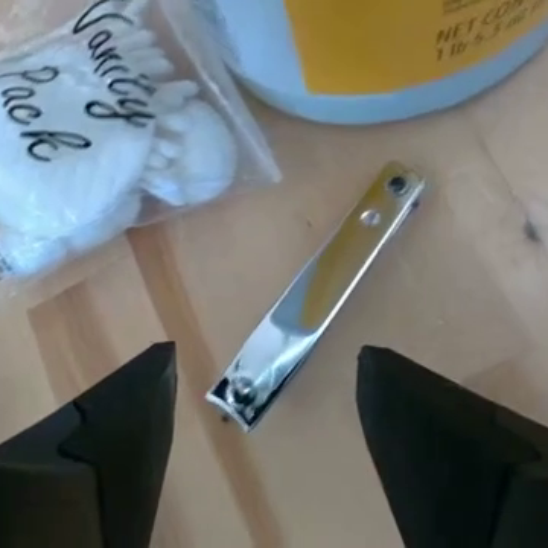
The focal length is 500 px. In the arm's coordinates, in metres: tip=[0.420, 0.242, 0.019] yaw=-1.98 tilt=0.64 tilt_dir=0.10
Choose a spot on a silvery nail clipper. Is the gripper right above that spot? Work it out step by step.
Silvery nail clipper: pixel (318, 317)
Where the gripper would land: (285, 361)
Offset right in the picture ~ 0.008 m
Offset up in the picture ~ 0.011 m
Picture right, in the arm's axes = (cos(yaw), sin(yaw)) = (cos(-1.98), sin(-1.98)) = (-0.398, -0.917)
Picture up, in the arm's axes = (-sin(yaw), cos(yaw)) = (0.917, -0.398)
Move = offset right * picture right + offset up * picture up = 0.008 * (-0.398, -0.917) + 0.011 * (0.917, -0.398) = (0.007, -0.012) m
Goal = tip + move = (0.420, 0.242) + (0.007, -0.012) = (0.427, 0.230) m
Length of the move = sqrt(0.007**2 + (-0.012)**2) = 0.014 m
Lined up (within 0.02 m)? 0.014 < 0.02, so yes
